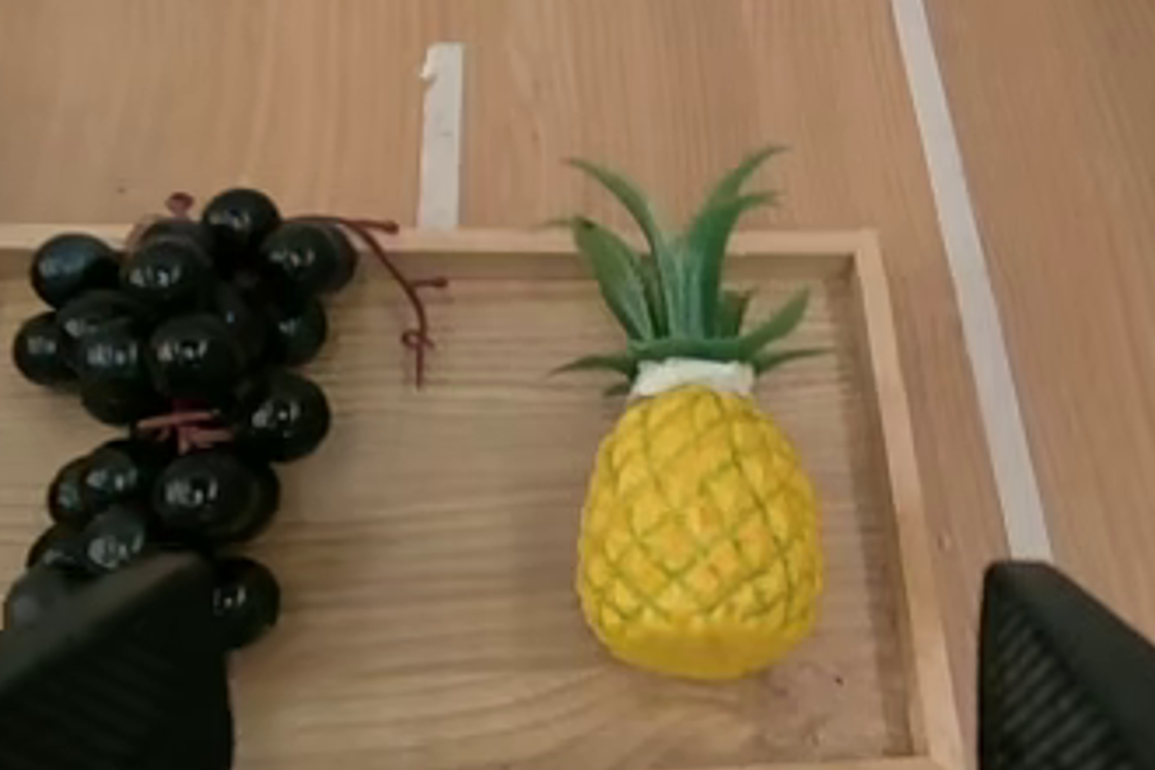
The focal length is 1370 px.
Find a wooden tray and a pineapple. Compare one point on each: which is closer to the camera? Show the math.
Wooden tray: pixel (432, 694), depth ≈ 32.8 cm
Pineapple: pixel (701, 537), depth ≈ 29.8 cm
Depths: 29.8 < 32.8
Answer: pineapple
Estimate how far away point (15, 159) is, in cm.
41.0
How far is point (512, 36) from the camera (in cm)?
46.1
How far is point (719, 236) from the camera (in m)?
0.34
